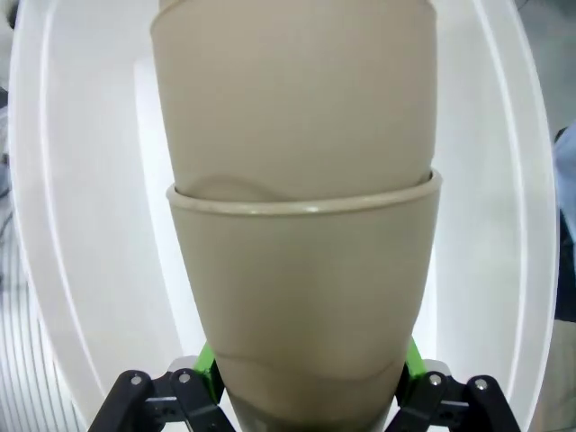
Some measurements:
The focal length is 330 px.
Estimate the camera's range to the surface at x=166, y=387. Give it in inches. Reply in plain English. From the lens, the surface at x=166, y=387 is about 3.4 in away.
The surface at x=174, y=373 is how far from the camera, in inches? Reply in plain English. The z-distance from the camera to the surface at x=174, y=373 is 3.6 in.
Would the surface at x=127, y=408 be more than 1 in from the camera in this shot? Return a boolean. True
